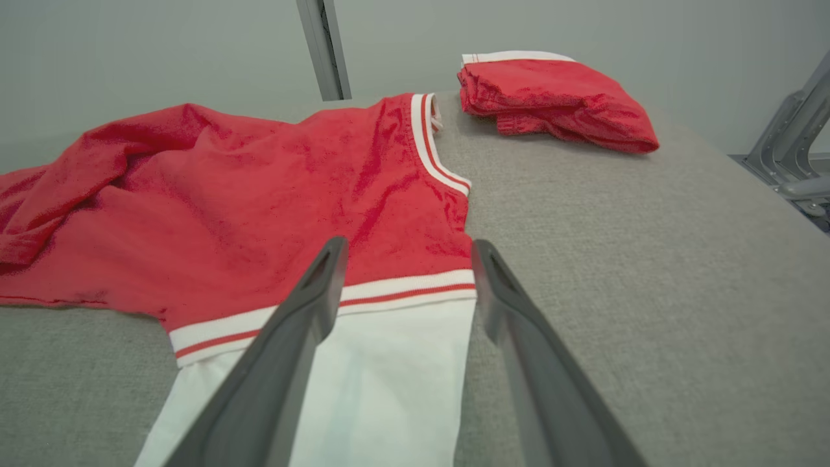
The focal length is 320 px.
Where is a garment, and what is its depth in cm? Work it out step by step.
Pixel: (546, 96)
Opposite edges: (461, 84), (644, 110)
Size in pixels = sqrt((644 - 461)**2 + (110 - 84)**2) = 185 px
Real size ~ 15.0 cm
Depth = focal length * real size / size in pixels = 320 * 15.0 / 185 = 25.9 cm
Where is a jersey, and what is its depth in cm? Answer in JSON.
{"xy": [171, 226], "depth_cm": 21.3}
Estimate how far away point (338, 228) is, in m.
0.20
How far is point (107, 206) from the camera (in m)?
0.23
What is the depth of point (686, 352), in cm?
14.5
